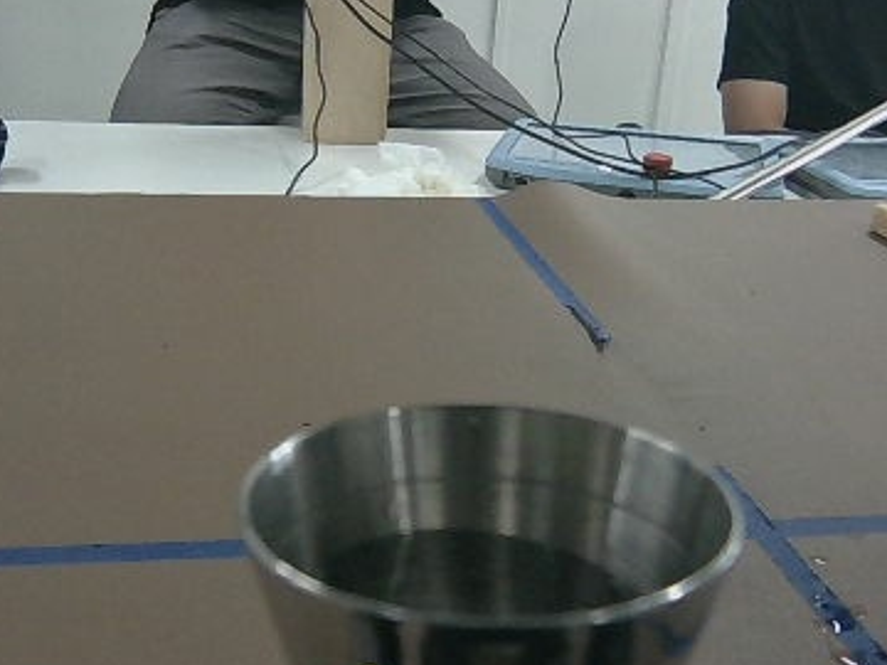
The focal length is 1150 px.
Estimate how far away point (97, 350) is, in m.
0.489
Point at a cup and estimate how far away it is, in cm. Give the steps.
Pixel: (489, 582)
Edge pixels: (277, 630), (700, 630)
Apparent span = 700 − 277 = 423 px
Real span ≈ 5.0 cm
Distance = focal length × real span / apparent span = 1150 × 5.0 / 423 = 13.6 cm
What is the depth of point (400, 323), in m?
0.533
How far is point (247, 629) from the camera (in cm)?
31.5
